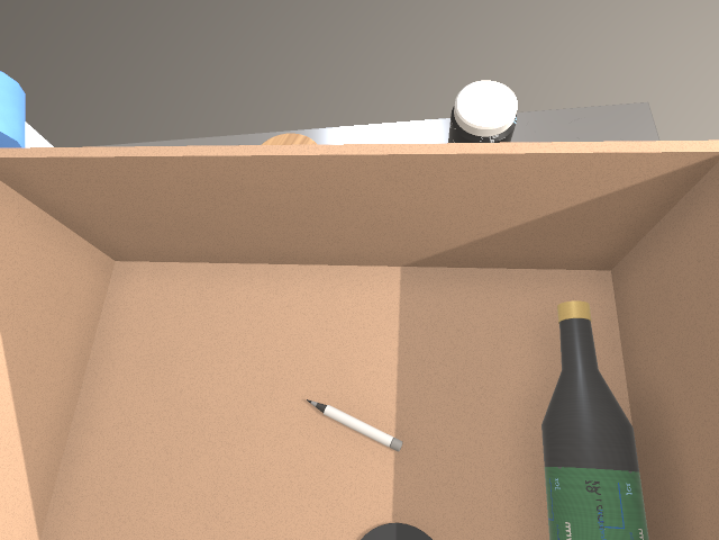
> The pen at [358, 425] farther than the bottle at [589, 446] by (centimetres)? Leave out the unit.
8.6
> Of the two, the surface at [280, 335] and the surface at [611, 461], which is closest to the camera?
surface at [611, 461]
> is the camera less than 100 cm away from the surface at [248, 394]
yes
